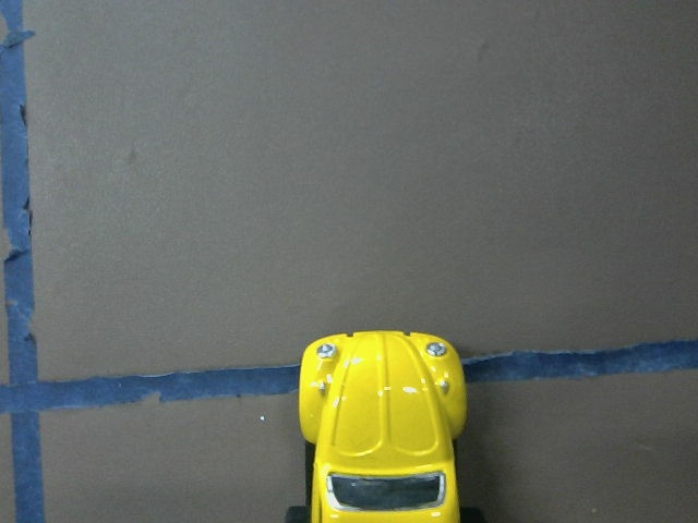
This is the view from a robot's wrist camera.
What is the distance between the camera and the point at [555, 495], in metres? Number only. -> 0.162
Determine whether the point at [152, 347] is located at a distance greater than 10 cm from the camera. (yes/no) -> yes
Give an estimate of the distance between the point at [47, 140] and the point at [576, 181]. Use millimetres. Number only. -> 181
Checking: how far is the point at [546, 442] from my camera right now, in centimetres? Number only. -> 16.3
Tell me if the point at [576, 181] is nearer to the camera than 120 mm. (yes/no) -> no
